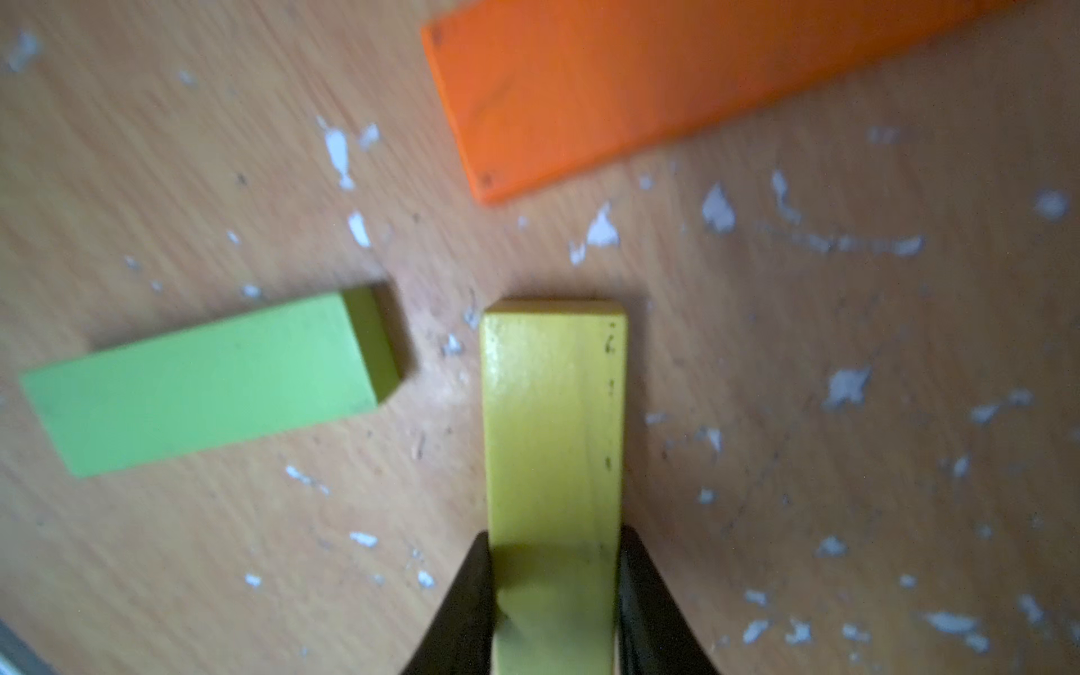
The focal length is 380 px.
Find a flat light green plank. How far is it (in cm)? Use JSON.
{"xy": [204, 380], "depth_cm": 8.1}
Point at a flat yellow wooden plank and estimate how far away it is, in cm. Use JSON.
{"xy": [552, 410], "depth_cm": 7.7}
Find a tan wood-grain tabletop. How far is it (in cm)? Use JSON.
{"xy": [876, 467], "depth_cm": 9.3}
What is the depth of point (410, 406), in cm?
9.4
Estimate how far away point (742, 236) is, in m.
0.083
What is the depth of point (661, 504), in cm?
9.7
